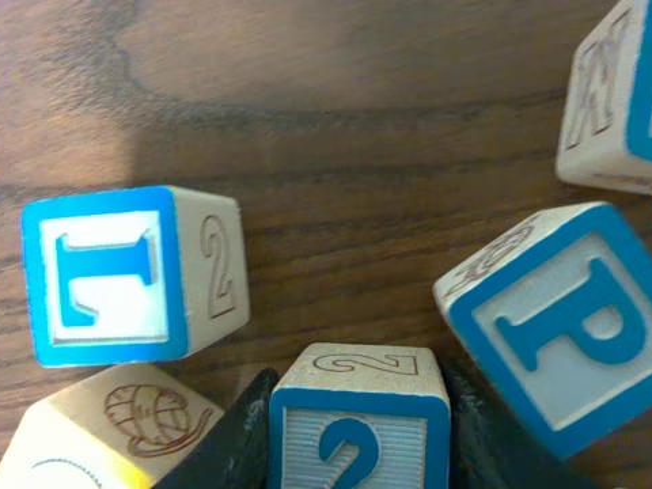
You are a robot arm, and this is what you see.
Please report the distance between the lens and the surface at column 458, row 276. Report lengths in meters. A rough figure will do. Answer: 0.08
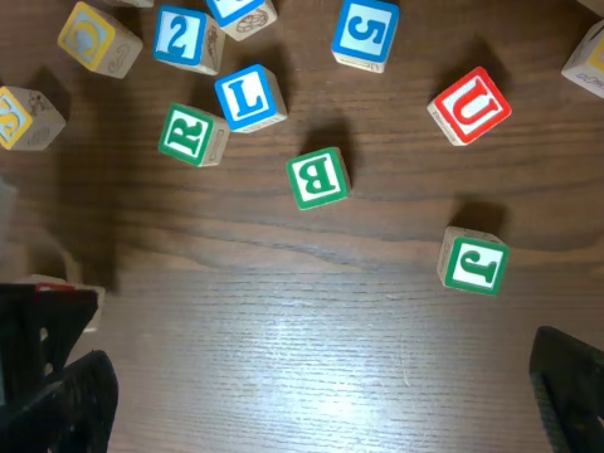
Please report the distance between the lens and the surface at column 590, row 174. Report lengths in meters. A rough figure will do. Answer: 0.23
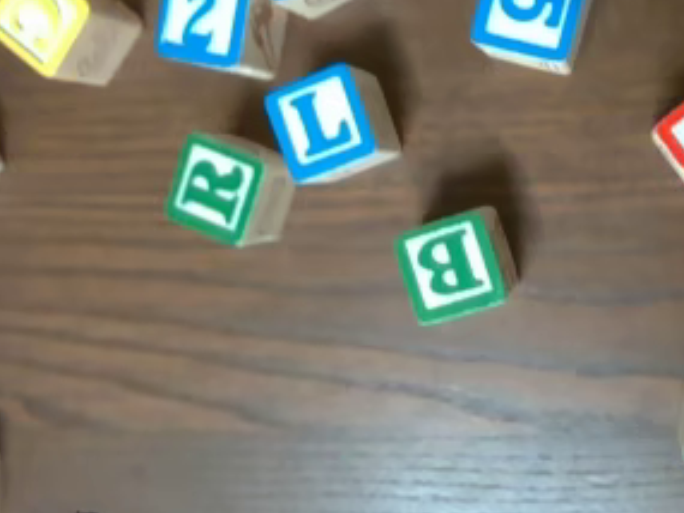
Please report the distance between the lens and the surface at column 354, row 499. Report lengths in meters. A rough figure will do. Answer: 0.30
